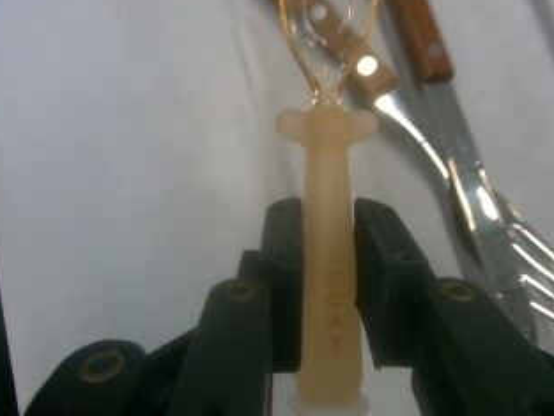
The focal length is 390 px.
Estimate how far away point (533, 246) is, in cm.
13.6
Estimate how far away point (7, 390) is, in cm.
13.3
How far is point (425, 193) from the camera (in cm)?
14.0
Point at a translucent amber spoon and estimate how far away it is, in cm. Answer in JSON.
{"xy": [326, 128], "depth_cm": 8.7}
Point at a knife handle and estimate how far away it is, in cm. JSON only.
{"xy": [420, 38], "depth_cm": 13.6}
